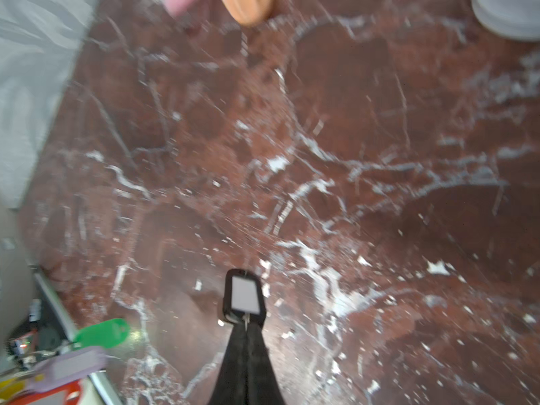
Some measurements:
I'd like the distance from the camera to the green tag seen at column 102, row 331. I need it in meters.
From the lens, the green tag seen at column 102, row 331 is about 0.201 m away.
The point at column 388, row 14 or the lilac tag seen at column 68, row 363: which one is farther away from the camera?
Comparing the lilac tag seen at column 68, row 363 and the point at column 388, row 14, the more distant object is the point at column 388, row 14.
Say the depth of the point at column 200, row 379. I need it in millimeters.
The point at column 200, row 379 is at a depth of 239 mm.
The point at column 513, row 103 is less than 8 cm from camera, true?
No
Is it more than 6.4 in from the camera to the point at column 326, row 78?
Yes
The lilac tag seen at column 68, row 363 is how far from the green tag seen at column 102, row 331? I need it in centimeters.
The estimated distance from the lilac tag seen at column 68, row 363 to the green tag seen at column 102, row 331 is 3.9 cm.
